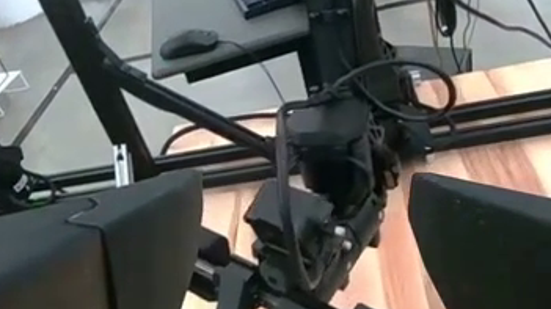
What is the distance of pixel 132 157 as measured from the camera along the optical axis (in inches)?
29.53

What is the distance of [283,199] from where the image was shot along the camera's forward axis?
1.089 feet

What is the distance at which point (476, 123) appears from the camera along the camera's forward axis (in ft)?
2.430

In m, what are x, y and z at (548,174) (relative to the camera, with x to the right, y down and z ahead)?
(0.341, 0.024, 0.649)

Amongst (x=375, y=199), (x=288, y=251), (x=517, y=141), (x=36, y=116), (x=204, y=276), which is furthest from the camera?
(x=36, y=116)

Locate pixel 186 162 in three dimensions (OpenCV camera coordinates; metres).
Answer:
(-0.144, 0.012, 0.819)

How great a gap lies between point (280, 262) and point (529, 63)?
64.8 centimetres

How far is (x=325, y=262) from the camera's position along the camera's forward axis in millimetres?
365

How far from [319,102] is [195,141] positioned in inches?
19.62

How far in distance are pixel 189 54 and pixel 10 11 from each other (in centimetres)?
379.0

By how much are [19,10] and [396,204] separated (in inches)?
168.43

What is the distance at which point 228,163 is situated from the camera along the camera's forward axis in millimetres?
798

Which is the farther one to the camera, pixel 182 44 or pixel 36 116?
pixel 36 116

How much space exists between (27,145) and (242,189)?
93.81 inches

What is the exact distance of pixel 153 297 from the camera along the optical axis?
78mm

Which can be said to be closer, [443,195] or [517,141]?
[443,195]

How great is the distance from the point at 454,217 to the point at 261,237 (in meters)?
0.287

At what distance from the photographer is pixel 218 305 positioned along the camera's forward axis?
1.173 feet

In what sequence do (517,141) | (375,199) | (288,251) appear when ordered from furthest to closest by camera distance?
(517,141) > (375,199) > (288,251)

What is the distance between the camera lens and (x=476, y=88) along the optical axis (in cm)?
80.4

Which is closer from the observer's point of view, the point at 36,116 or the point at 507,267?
the point at 507,267

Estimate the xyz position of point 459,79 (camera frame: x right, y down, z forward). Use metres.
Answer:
(0.300, -0.124, 0.834)

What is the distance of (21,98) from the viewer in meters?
3.207
